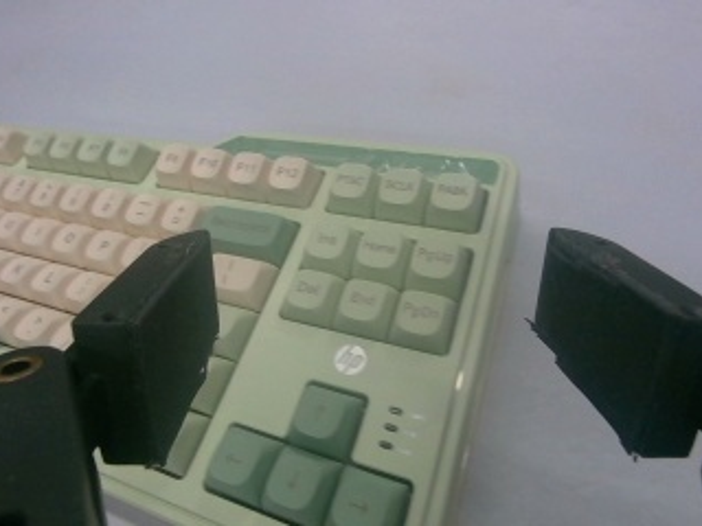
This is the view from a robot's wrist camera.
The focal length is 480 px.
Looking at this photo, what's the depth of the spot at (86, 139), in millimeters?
approx. 223 millimeters
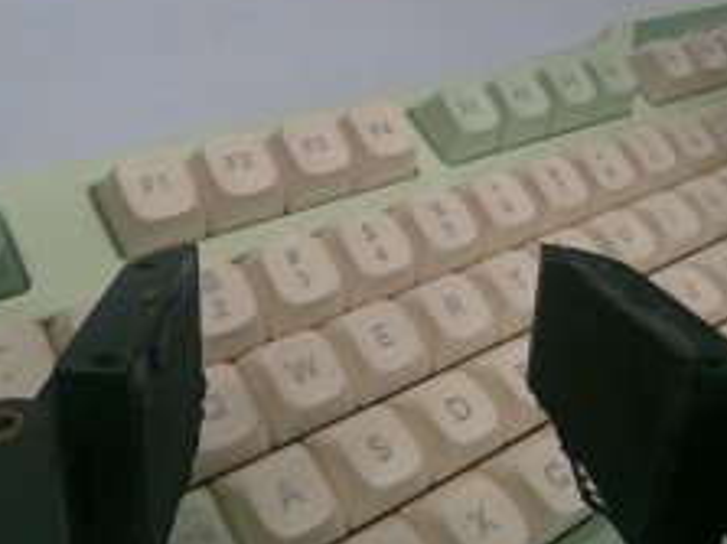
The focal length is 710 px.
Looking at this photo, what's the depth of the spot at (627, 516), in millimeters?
approx. 78 millimeters
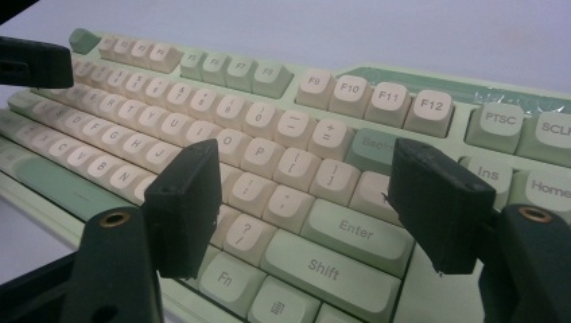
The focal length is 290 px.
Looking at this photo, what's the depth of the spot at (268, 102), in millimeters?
approx. 160 millimeters
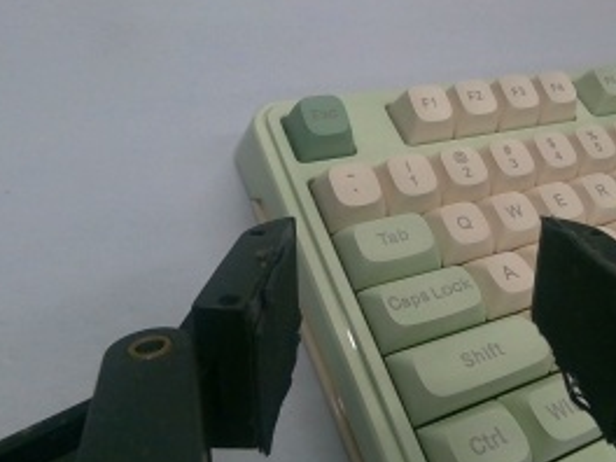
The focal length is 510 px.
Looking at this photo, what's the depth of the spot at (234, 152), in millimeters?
approx. 197 millimeters
